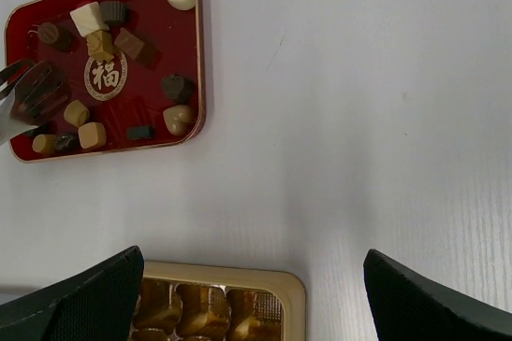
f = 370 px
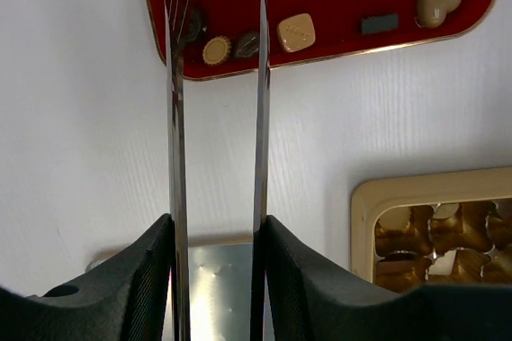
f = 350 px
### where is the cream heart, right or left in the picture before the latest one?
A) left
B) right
A)

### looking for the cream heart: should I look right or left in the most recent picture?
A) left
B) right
B)

